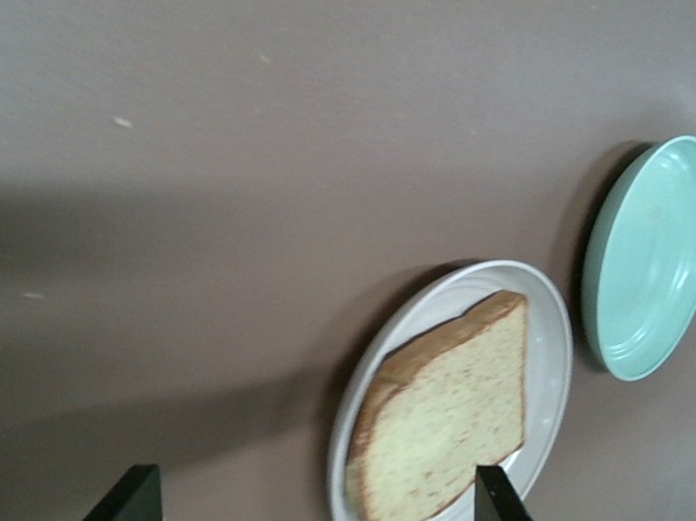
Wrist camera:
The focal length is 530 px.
nearest to cam (the surface at (x=36, y=317)|the surface at (x=615, y=118)) = surface at (x=36, y=317)
nearest to cam (the surface at (x=505, y=329)|the surface at (x=131, y=200)) = surface at (x=131, y=200)
nearest to cam (the surface at (x=585, y=259)|the surface at (x=309, y=96)) = surface at (x=309, y=96)
